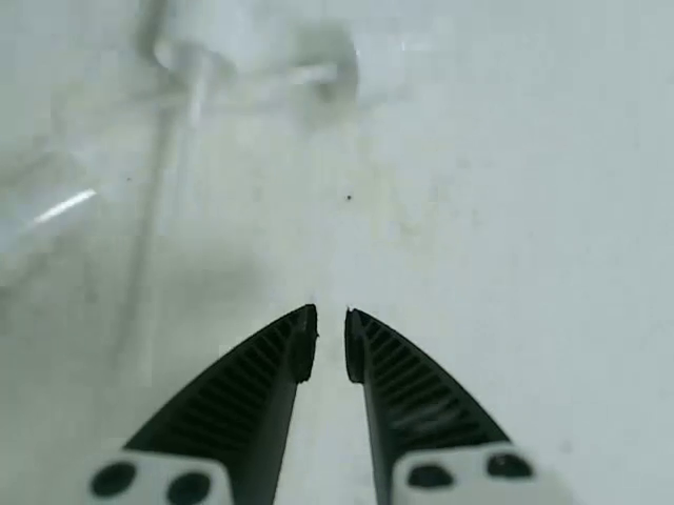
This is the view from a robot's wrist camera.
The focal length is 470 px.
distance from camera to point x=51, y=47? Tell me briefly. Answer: Somewhere near 13.1 cm.
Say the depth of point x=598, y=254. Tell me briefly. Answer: 21.9 cm or so.
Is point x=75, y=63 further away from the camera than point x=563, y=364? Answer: No.
